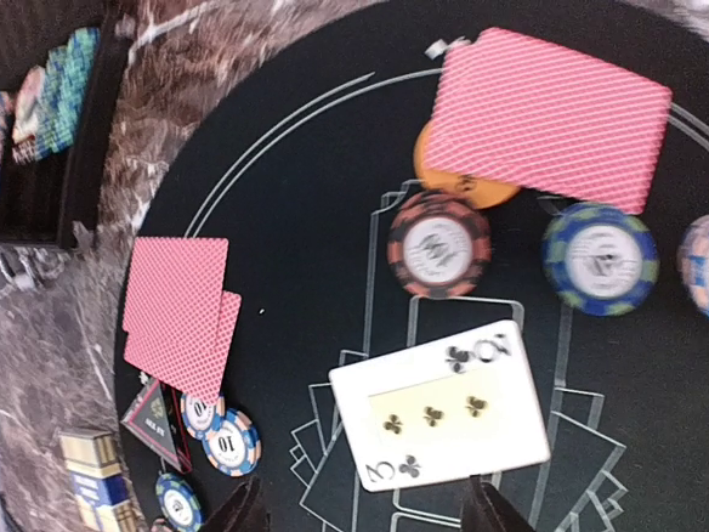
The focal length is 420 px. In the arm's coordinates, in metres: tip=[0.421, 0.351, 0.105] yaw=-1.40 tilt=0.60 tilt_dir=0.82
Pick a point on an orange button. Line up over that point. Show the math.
Orange button: pixel (463, 185)
Going straight down, the gripper lands at: (442, 414)
Error right in the image ≈ 0.011 m
Error up in the image ≈ 0.098 m
Image right, in the arm's axes = (cos(yaw), sin(yaw)) = (cos(-1.40), sin(-1.40)) = (0.170, -0.985)
Image up, in the arm's axes = (-sin(yaw), cos(yaw)) = (0.985, 0.170)
Move = error right × image right + error up × image up = 0.011 × (0.170, -0.985) + 0.098 × (0.985, 0.170) = (0.098, 0.006) m
Goal = tip + move = (0.421, 0.351) + (0.098, 0.006) = (0.519, 0.357) m
Distance to move = √(0.098² + 0.006²) = 0.098 m
Lined up before the move (within 0.02 m)? 0.098 ≥ 0.02, so no
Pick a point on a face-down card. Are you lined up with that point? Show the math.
Face-down card: pixel (545, 115)
Going straight down, the gripper lands at: (442, 414)
Error right in the image ≈ 0.048 m
Error up in the image ≈ 0.127 m
Image right, in the arm's axes = (cos(yaw), sin(yaw)) = (cos(-1.40), sin(-1.40)) = (0.170, -0.985)
Image up, in the arm's axes = (-sin(yaw), cos(yaw)) = (0.985, 0.170)
Move = error right × image right + error up × image up = 0.048 × (0.170, -0.985) + 0.127 × (0.985, 0.170) = (0.133, -0.026) m
Goal = tip + move = (0.421, 0.351) + (0.133, -0.026) = (0.554, 0.325) m
Distance to move = √(0.133² + (-0.026)²) = 0.136 m
Lined up (within 0.02 m)? 0.136 ≥ 0.02, so no
